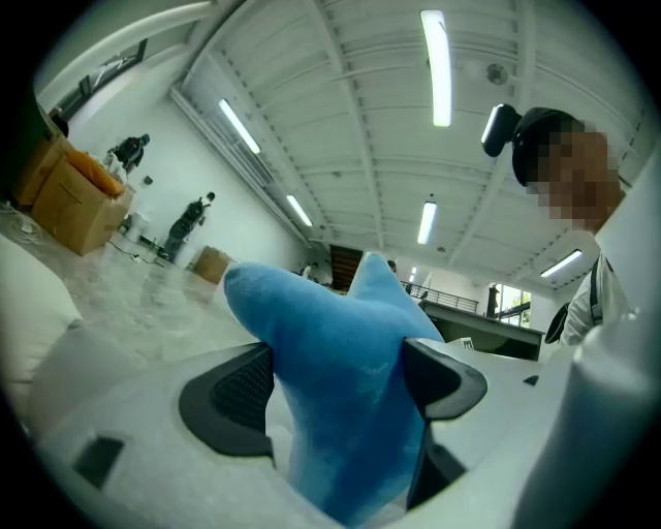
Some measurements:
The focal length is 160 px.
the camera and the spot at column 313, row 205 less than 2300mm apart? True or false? false
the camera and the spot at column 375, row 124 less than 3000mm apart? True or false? true
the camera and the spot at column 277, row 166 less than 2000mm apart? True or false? false
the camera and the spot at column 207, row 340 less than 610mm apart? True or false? false
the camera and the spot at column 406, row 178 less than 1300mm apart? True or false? false
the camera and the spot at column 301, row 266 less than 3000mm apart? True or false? false
